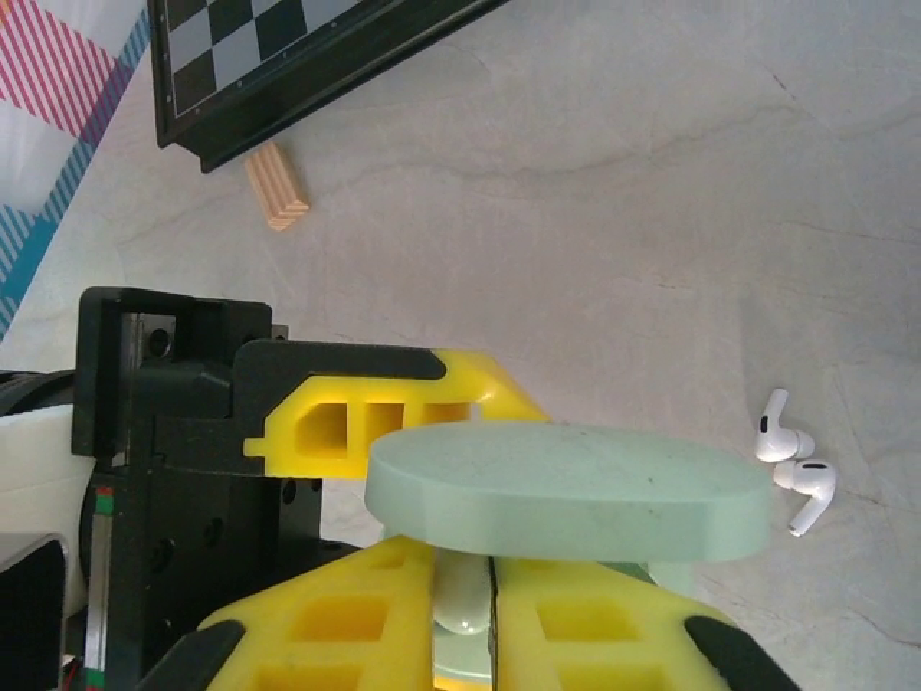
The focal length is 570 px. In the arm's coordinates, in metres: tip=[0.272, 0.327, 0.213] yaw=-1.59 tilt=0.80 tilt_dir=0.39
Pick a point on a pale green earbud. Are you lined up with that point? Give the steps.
Pale green earbud: at (464, 606)
Where the gripper would land if lowered vertically: (462, 560)
Gap right in the picture ≈ 0.002 m
Gap up in the picture ≈ -0.006 m
Picture right, in the arm's axes = (cos(yaw), sin(yaw)) = (cos(-1.59), sin(-1.59)) = (-0.019, -1.000)
Picture up, in the arm's axes = (-sin(yaw), cos(yaw)) = (1.000, -0.019)
Move = gap right · picture right + gap up · picture up = 0.002 · (-0.019, -1.000) + (-0.006) · (1.000, -0.019) = (-0.006, -0.002) m
Goal = tip + move = (0.272, 0.327) + (-0.006, -0.002) = (0.266, 0.325) m
Length of the move = √((-0.006)² + (-0.002)²) = 0.006 m
Lined up (within 0.02 m)? 0.006 < 0.02, so yes
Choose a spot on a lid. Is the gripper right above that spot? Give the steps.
Lid: at (569, 491)
Where the gripper would land if lowered vertically: (462, 560)
Gap right in the picture ≈ 0.023 m
Gap up in the picture ≈ 0.010 m
Picture right, in the arm's axes = (cos(yaw), sin(yaw)) = (cos(-1.59), sin(-1.59)) = (-0.019, -1.000)
Picture up, in the arm's axes = (-sin(yaw), cos(yaw)) = (1.000, -0.019)
Move = gap right · picture right + gap up · picture up = 0.023 · (-0.019, -1.000) + 0.010 · (1.000, -0.019) = (0.010, -0.023) m
Goal = tip + move = (0.272, 0.327) + (0.010, -0.023) = (0.282, 0.304) m
Length of the move = √(0.010² + (-0.023)²) = 0.025 m
Lined up (within 0.02 m)? 0.025 ≥ 0.02, so no
